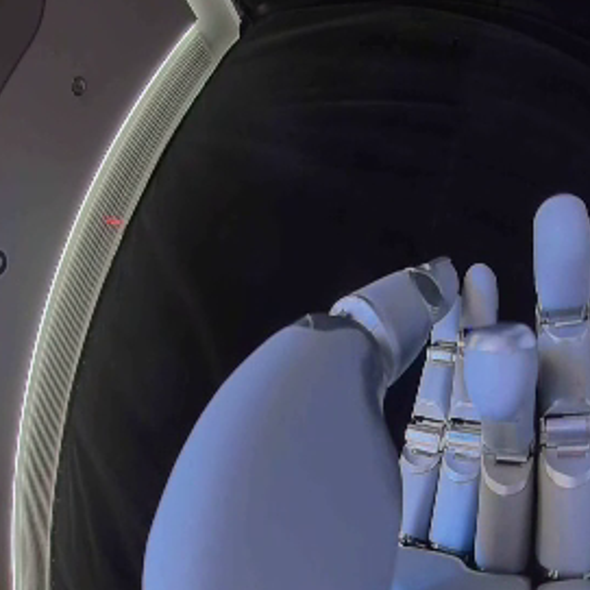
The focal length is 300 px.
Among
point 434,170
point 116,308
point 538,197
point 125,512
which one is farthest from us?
point 116,308

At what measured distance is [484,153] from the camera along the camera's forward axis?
22.40 inches

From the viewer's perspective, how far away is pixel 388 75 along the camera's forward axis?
78.5cm

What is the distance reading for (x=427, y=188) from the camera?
0.61 m

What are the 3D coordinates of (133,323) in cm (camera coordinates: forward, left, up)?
(98.8, 56.3, -5.5)

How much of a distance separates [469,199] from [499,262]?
0.14 m

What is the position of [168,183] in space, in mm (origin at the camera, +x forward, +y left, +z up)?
(1151, 505, 359)

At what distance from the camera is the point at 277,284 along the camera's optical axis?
0.72 m

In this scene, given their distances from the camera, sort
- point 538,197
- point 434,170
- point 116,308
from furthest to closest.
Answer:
point 116,308 → point 434,170 → point 538,197

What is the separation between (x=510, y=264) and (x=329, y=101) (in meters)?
0.64

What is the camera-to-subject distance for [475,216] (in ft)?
1.76

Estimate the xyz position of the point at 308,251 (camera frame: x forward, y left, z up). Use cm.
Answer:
(71.0, -2.9, 8.2)

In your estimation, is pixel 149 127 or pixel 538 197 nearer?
pixel 538 197

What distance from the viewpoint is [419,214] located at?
601 millimetres

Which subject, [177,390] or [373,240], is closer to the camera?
[373,240]

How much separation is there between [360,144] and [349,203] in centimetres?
15.0

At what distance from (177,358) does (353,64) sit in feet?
2.88

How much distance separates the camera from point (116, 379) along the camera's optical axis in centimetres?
95.8

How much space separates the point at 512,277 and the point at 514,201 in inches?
5.71

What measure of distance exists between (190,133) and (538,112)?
1217 mm

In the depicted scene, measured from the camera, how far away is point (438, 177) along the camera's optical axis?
606mm

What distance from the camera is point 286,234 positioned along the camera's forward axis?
76.0 centimetres
